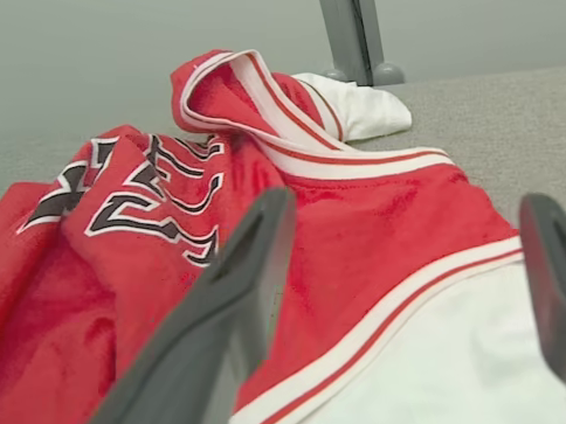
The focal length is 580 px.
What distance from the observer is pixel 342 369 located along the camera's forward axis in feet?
0.71

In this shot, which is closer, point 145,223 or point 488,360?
point 488,360

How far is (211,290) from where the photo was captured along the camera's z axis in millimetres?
87

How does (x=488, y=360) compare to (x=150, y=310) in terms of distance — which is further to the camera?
(x=150, y=310)

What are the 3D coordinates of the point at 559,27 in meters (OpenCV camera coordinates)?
(0.316, -0.215, 0.605)

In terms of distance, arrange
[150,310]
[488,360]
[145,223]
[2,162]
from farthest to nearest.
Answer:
[2,162] → [145,223] → [150,310] → [488,360]

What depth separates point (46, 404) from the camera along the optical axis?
0.23 m

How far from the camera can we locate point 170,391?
72 millimetres

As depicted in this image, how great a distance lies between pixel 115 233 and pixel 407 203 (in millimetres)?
127

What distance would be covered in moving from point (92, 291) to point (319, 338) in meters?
0.10

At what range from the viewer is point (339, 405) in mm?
207

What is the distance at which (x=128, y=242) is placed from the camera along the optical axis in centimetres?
25.5

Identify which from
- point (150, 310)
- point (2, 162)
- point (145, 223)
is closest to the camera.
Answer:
point (150, 310)

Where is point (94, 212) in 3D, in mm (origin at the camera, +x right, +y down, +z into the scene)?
(-80, -1, 270)

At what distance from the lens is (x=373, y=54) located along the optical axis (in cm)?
69.0

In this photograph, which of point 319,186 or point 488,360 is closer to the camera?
point 488,360

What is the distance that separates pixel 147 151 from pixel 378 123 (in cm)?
13.0

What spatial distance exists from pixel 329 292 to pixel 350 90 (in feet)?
0.51

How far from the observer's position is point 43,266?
0.902ft

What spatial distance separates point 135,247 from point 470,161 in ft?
0.57

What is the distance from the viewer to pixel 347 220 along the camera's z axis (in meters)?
0.26

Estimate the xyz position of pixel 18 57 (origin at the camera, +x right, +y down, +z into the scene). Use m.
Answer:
(-0.337, -0.202, 0.814)

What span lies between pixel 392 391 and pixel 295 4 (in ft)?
1.84
